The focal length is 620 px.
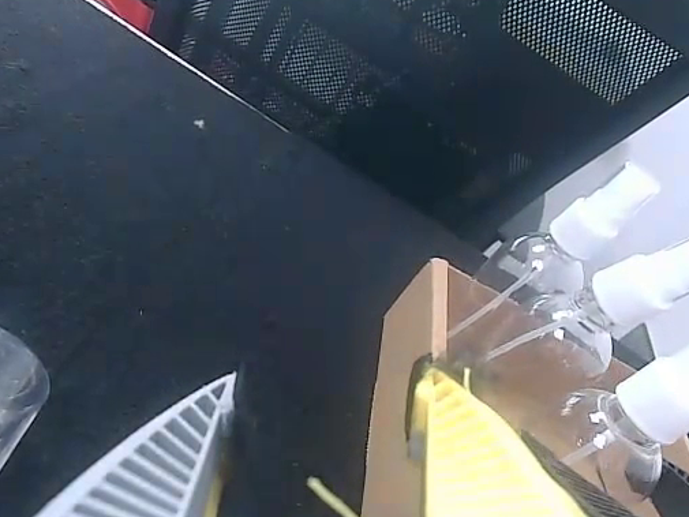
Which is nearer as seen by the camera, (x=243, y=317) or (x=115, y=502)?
(x=115, y=502)

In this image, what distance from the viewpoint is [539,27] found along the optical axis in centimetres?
54.1

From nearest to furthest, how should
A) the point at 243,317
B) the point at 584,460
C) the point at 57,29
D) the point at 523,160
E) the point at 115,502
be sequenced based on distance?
the point at 115,502 < the point at 584,460 < the point at 243,317 < the point at 57,29 < the point at 523,160

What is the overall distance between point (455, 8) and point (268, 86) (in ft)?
0.634

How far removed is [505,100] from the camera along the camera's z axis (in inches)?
23.42

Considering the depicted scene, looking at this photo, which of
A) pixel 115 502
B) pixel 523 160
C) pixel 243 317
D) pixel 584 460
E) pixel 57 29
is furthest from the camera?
pixel 523 160

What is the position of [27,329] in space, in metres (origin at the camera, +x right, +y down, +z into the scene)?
(-0.113, 0.025, 0.215)

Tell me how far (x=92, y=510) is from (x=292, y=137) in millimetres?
350

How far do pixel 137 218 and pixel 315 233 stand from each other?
4.10 inches

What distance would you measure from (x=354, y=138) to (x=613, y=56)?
0.245 m

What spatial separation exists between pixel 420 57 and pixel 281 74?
0.447ft

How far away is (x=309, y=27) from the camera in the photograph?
582mm

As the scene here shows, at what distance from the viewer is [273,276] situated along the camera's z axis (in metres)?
0.305

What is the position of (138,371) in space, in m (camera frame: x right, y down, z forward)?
(-0.077, 0.043, 0.228)

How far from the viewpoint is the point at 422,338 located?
27.0 centimetres

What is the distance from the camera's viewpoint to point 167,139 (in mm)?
334

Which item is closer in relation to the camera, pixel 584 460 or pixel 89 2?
pixel 584 460

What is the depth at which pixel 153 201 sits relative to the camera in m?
0.295

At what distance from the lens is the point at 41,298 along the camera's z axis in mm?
227

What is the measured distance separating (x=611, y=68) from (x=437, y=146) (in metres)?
0.168

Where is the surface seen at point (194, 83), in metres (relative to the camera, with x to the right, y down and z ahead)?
(-0.094, -0.109, 0.388)

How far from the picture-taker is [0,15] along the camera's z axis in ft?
1.082
